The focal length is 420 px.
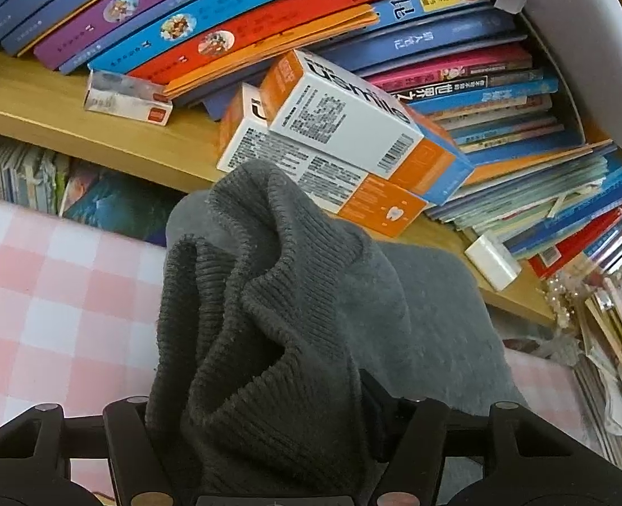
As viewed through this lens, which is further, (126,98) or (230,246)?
(126,98)

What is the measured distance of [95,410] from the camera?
15.0cm

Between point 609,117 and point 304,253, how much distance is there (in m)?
0.303

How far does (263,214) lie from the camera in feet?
0.360

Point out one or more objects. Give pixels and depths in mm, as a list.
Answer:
- dark grey knitted garment (276, 317): 98 mm
- wooden bookshelf (51, 115): 194 mm

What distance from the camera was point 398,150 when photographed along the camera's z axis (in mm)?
250

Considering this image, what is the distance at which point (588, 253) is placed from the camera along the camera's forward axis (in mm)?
550

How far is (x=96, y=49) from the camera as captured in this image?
0.217 meters

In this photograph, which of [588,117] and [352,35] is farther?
[588,117]

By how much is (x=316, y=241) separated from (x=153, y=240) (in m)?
0.203

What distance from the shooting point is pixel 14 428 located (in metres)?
0.070

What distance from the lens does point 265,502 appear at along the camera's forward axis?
5.8 cm

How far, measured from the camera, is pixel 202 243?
0.340 ft

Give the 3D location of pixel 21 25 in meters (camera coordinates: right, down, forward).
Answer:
(-0.180, -0.151, 0.192)

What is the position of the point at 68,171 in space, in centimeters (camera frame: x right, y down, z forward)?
(-17.0, -6.0, 25.8)

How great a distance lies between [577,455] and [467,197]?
32.0 cm

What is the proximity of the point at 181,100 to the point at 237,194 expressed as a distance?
0.585 feet
